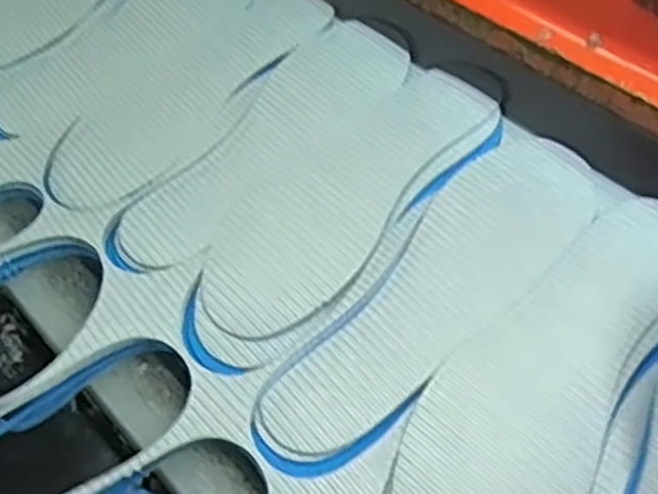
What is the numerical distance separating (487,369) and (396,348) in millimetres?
50

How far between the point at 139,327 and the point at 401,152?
0.676ft

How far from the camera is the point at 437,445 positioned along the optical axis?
0.414 meters

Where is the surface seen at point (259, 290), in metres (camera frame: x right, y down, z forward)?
(-0.042, 0.026, 0.469)

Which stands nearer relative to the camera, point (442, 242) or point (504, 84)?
point (442, 242)

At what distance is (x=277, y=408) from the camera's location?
426 millimetres

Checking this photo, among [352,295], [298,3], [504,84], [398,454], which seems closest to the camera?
[398,454]

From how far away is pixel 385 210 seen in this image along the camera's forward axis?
1.640ft

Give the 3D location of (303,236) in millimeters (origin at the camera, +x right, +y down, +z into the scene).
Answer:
(-17, -7, 490)

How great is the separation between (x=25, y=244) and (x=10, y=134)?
0.105 metres

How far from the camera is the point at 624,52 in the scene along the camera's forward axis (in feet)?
1.553

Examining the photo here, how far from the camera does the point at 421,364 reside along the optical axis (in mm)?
443

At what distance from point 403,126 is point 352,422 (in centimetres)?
21.3

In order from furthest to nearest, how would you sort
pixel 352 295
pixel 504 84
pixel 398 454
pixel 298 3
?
pixel 298 3, pixel 504 84, pixel 352 295, pixel 398 454

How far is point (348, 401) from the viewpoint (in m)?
0.432

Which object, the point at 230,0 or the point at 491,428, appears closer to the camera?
the point at 491,428

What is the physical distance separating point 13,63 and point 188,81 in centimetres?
14.8

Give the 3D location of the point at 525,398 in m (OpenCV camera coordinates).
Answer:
(0.103, 0.080, 0.431)

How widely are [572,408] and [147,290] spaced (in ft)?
0.800

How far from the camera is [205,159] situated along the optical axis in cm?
52.6

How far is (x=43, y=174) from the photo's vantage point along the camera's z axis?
0.529 m

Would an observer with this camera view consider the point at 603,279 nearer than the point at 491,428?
No

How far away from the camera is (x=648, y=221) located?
1.593 feet
